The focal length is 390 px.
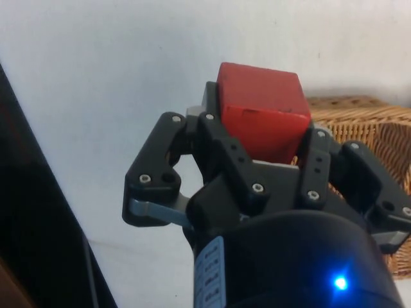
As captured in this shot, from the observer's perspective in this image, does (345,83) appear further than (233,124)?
Yes

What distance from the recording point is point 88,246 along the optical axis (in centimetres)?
63.6

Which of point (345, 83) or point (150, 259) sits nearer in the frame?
point (345, 83)

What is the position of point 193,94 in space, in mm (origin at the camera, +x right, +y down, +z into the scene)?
(-14, -72, 424)

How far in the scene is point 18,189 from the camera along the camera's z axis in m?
1.38

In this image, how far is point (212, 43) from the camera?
382mm

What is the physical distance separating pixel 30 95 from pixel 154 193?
0.34 metres

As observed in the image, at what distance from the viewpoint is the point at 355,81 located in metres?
0.41

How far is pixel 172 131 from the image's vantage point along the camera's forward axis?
178mm

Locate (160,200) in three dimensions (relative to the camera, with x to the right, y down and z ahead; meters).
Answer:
(-0.018, 0.015, 0.150)

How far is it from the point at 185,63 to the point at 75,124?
15.4cm

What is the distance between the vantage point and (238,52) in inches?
15.28

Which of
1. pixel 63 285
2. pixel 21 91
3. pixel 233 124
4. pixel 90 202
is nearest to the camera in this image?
pixel 233 124

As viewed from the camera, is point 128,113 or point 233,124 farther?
point 128,113

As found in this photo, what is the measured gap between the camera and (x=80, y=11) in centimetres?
36.5

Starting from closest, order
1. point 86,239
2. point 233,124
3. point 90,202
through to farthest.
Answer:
1. point 233,124
2. point 90,202
3. point 86,239

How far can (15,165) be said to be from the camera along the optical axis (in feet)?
4.33

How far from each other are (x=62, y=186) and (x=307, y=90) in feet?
1.12

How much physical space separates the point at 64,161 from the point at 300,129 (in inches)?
15.24

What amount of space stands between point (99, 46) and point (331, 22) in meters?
0.22

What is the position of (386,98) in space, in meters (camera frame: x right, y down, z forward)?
(0.192, -0.067, 0.421)

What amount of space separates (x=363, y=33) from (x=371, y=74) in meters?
0.05

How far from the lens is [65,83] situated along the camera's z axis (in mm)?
419
